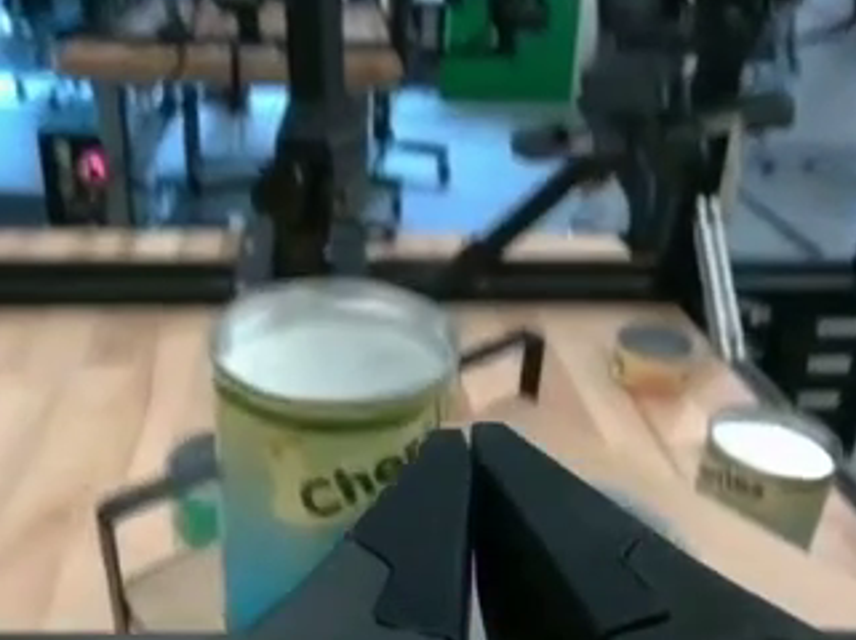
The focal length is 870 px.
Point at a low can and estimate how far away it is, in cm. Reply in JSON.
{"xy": [769, 460], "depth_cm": 44.7}
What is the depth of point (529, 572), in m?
0.078
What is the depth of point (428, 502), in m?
0.082
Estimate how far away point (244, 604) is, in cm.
24.8
